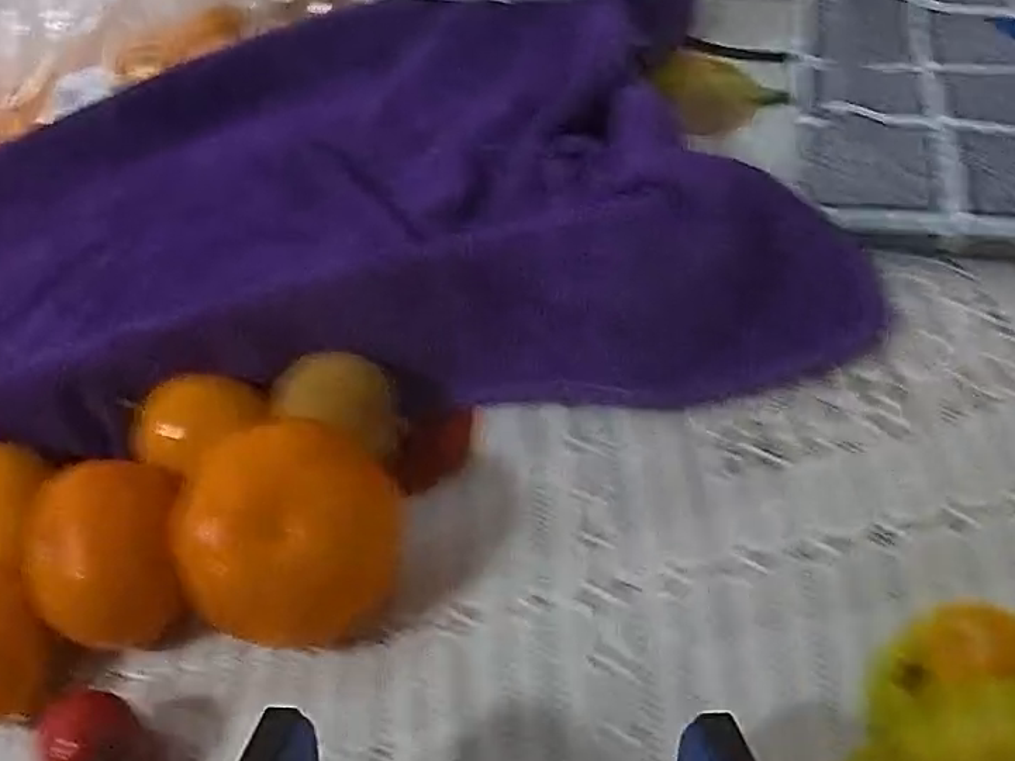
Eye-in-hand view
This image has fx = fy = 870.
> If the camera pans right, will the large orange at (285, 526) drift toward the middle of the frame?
no
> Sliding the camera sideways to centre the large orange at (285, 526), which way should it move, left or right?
left
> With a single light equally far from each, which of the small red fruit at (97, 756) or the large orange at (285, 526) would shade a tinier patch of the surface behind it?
the small red fruit
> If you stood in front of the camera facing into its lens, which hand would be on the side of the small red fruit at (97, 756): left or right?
right
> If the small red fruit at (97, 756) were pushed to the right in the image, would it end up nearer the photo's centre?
yes
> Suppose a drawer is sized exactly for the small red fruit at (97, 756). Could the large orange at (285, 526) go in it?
no
